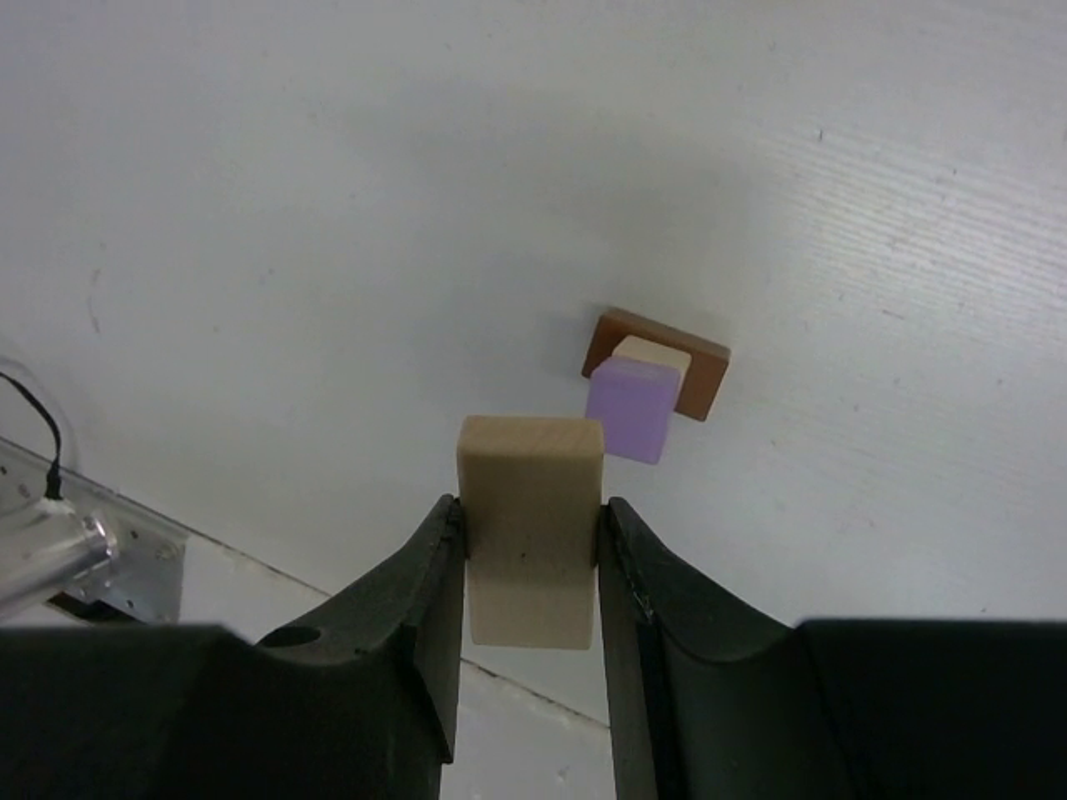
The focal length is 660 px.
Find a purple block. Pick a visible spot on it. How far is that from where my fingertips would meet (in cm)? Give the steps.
Where the fingertips would meet: at (532, 507), depth ≈ 14.9 cm
Purple block: at (631, 392), depth ≈ 23.6 cm
Forward = object depth − fingertip depth = 23.6 − 14.9 = 8.7 cm
Right of the fingertips ≈ 3.4 cm
Down from the fingertips ≈ -2.8 cm
Distance = √(forward² + right² + down²) = √(8.7² + 3.4² + (-2.8)²) = 9.8 cm
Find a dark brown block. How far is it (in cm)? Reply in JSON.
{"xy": [617, 324], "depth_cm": 29.0}
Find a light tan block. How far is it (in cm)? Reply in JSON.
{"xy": [530, 470], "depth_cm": 13.2}
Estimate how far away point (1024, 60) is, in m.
0.246
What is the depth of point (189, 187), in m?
0.372
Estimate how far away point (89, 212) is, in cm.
39.9
